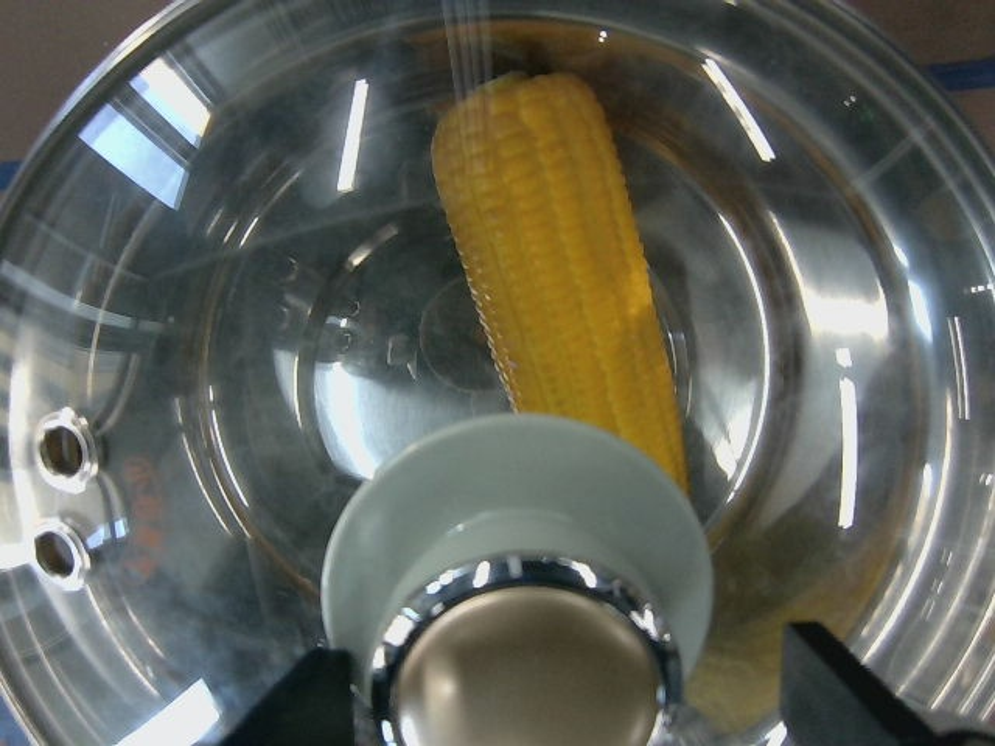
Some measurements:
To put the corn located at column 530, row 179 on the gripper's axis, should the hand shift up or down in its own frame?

Up.

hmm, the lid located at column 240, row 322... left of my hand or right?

Left.

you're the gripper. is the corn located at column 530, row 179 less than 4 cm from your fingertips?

No.

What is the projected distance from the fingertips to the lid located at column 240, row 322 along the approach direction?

About 2.7 in.

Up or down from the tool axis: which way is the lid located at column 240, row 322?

Up.

